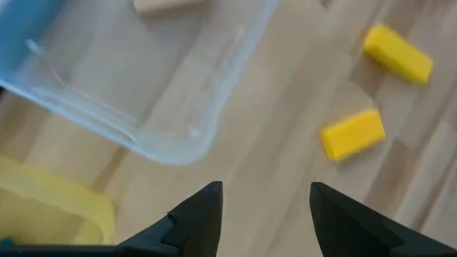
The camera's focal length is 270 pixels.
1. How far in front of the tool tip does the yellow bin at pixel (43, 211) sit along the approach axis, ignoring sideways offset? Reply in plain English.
For the fingertips to be even with the yellow bin, the arm must advance 3.0in.
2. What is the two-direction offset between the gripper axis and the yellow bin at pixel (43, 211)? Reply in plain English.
To center the yellow bin at pixel (43, 211) on the tool axis, the gripper moves 6.6in left and 2.3in down.
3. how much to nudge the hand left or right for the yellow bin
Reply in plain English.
Relative to the jaws, the side-to-side position of the yellow bin is 6.6in left.
